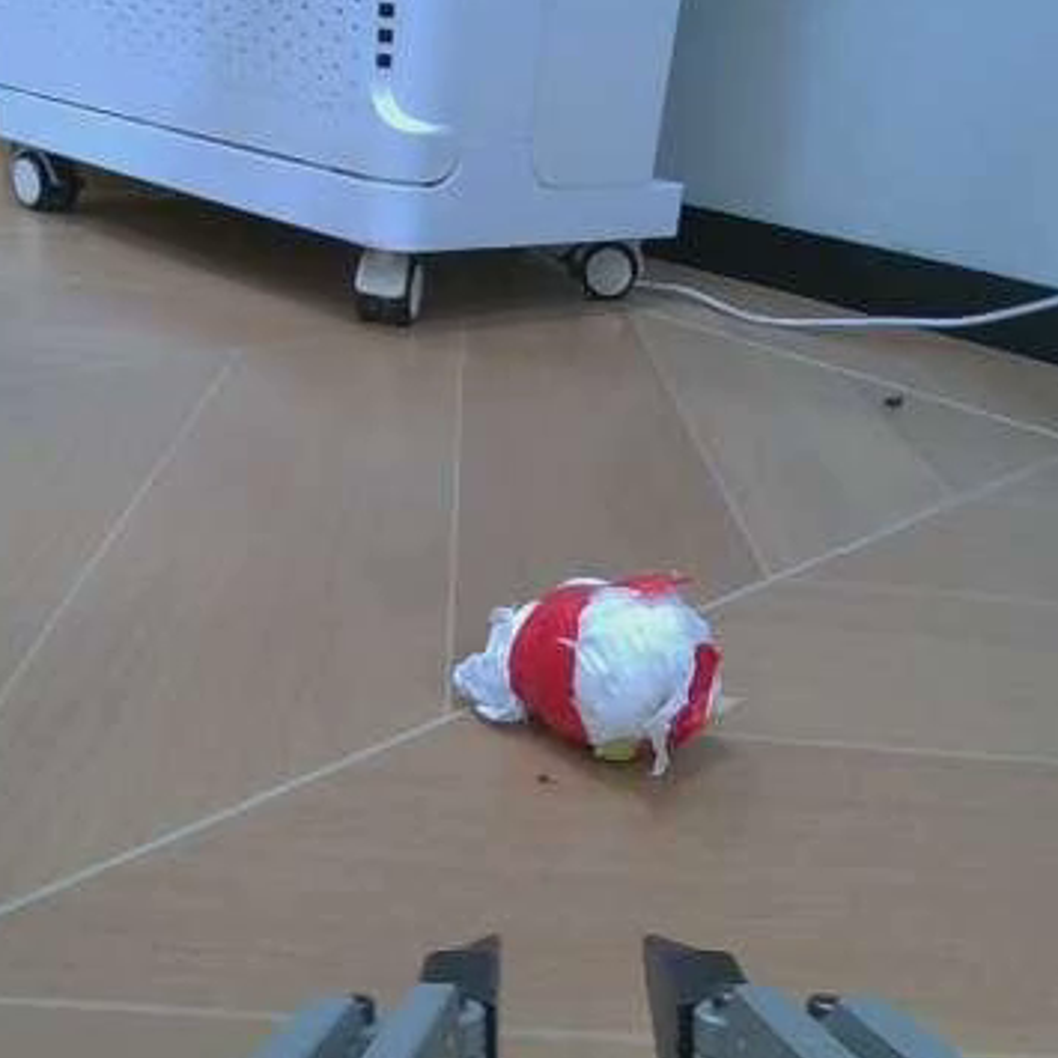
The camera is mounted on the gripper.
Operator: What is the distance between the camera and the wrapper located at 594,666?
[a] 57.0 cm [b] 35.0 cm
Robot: b
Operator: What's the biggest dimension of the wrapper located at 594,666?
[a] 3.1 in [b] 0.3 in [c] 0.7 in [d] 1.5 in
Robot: a
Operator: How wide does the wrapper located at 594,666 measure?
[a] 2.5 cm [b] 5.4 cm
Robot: b
